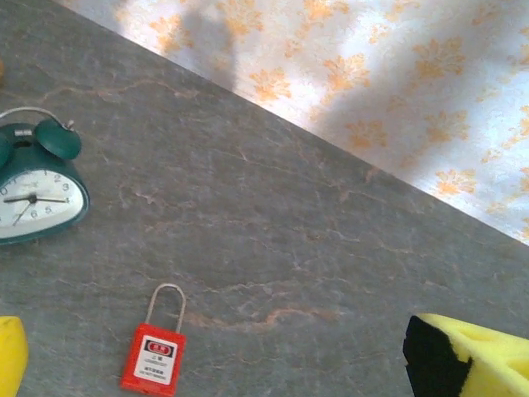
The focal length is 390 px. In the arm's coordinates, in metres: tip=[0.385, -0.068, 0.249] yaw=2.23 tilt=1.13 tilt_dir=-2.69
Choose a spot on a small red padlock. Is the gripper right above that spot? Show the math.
Small red padlock: at (155, 358)
Where the gripper would land: below the picture
Offset right in the picture ≈ 0.041 m
Offset up in the picture ≈ 0.047 m
Picture right, in the arm's axes = (cos(yaw), sin(yaw)) = (cos(2.23), sin(2.23)) = (-0.612, 0.790)
Picture up, in the arm's axes = (-sin(yaw), cos(yaw)) = (-0.790, -0.612)
Move = offset right * picture right + offset up * picture up = 0.041 * (-0.612, 0.790) + 0.047 * (-0.790, -0.612) = (-0.062, 0.004) m
Target = tip + move = (0.385, -0.068) + (-0.062, 0.004) = (0.323, -0.064) m
Distance to move = sqrt((-0.062)^2 + 0.004^2) = 0.062 m
Lined up (within 0.02 m)? 0.062 >= 0.02, so no
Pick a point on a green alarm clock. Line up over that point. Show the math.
Green alarm clock: at (22, 191)
Where the gripper would land: below the picture
Offset right in the picture ≈ -0.079 m
Offset up in the picture ≈ 0.147 m
Picture right, in the arm's axes = (cos(yaw), sin(yaw)) = (cos(2.23), sin(2.23)) = (-0.612, 0.790)
Picture up, in the arm's axes = (-sin(yaw), cos(yaw)) = (-0.790, -0.612)
Move = offset right * picture right + offset up * picture up = -0.079 * (-0.612, 0.790) + 0.147 * (-0.790, -0.612) = (-0.068, -0.152) m
Target = tip + move = (0.385, -0.068) + (-0.068, -0.152) = (0.317, -0.220) m
Distance to move = sqrt((-0.068)^2 + (-0.152)^2) = 0.167 m
Lined up before moving (within 0.02 m)? 0.167 >= 0.02, so no
